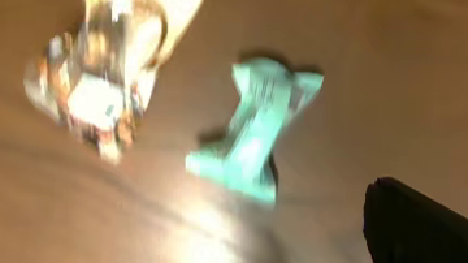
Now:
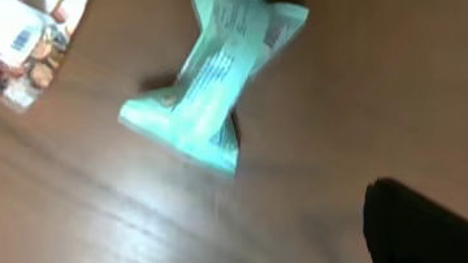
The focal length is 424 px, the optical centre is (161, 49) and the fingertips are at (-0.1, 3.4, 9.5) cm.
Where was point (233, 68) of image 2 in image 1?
[266, 127]
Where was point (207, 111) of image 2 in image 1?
[249, 161]
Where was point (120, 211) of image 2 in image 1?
[188, 235]
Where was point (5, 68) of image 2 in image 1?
[100, 131]
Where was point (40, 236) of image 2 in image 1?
[131, 254]
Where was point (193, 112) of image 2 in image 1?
[238, 162]
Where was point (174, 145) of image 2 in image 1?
[227, 186]
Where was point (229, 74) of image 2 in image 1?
[263, 134]
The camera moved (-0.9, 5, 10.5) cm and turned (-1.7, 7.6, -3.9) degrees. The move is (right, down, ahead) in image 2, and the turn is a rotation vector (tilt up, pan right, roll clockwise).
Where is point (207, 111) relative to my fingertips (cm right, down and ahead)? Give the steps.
In image 1: (249, 161)
Lens distortion: small
Without the rotation = (249, 161) rotated by (1.7, -7.6, 3.9) degrees = (184, 150)
Disparity in y = 150 - 111 = 39 px
Pixels from centre = 150 - 49 = 101 px
Depth = (focal length × move down - pixels from centre × move ahead) / disparity = (424 × 5 - 101 × 10.5) / 39 = (2120 - 1060.5) / 39 = 1059.5 / 39 = 27.2 cm
Right of the camera = (x - centre x) × depth / focal length = (207 - 161) × 27.2 / 424 = 3.0 cm
Down from the camera = (y - centre y) × depth / focal length = (111 - 49) × 27.2 / 424 = 4.0 cm
Offset = (right, down, depth) - fingertips = (3.0, 4.0, 27.2) - (-0.1, 3.4, 9.5) = (3.1, 0.6, 17.7) cm
Would the fingertips close on that exact spot? no
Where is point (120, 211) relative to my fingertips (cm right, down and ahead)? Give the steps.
In image 1: (188, 235)
Lens distortion: small
Without the rotation = (188, 235) rotated by (1.7, -7.6, 3.9) degrees = (120, 220)
Disparity in y = 220 - 211 = 9 px, too small to triangulate
Depth ≈ 31.6 cm
Right of the camera = (x - centre x) × depth / focal length = (120 - 161) × 31.6 / 424 = -3.1 cm
Down from the camera = (y - centre y) × depth / focal length = (211 - 49) × 31.6 / 424 = 12.1 cm
Offset = (right, down, depth) - fingertips = (-3.1, 12.1, 31.6) - (-0.1, 3.4, 9.5) = (-3.0, 8.7, 22.1) cm
Would the fingertips close on that exact spot? no
